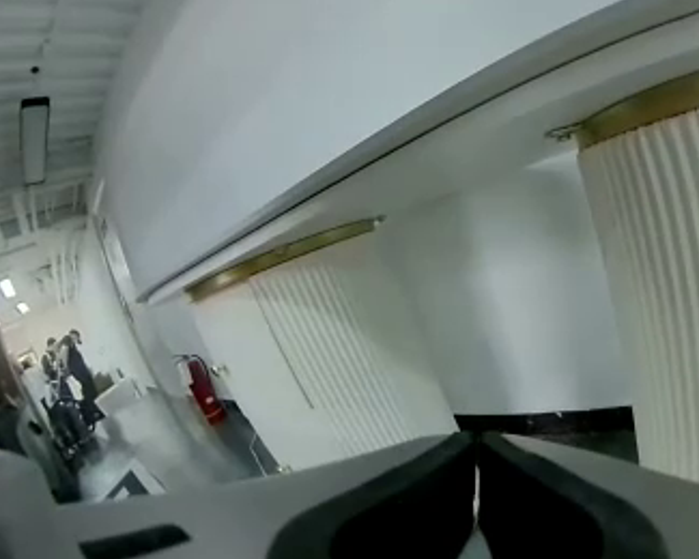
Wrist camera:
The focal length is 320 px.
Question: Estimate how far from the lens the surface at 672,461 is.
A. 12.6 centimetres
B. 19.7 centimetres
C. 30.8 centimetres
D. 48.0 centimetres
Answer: B.

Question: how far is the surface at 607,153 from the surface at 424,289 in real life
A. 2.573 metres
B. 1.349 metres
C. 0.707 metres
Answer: C.

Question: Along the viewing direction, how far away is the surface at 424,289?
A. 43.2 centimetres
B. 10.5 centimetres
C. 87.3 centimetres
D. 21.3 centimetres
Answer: C.

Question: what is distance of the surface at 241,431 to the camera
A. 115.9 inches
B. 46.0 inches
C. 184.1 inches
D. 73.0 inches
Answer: D.

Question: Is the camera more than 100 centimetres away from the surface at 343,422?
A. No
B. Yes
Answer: A.

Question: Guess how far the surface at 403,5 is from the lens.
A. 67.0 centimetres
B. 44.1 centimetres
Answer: A.

